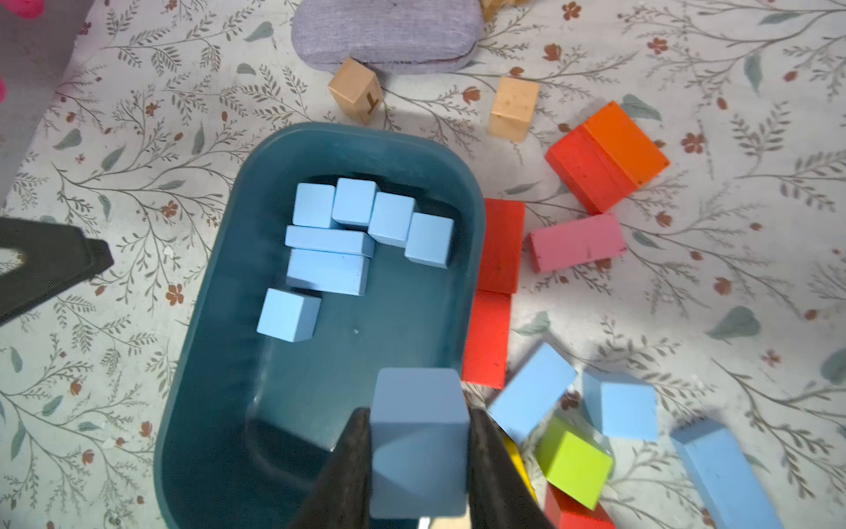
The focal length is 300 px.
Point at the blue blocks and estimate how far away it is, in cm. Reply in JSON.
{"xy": [326, 273], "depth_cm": 22.5}
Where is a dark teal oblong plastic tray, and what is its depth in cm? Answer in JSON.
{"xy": [215, 320], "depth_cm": 19.3}
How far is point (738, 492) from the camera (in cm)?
17.6
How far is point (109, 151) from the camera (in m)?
0.299
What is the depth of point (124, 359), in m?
0.261
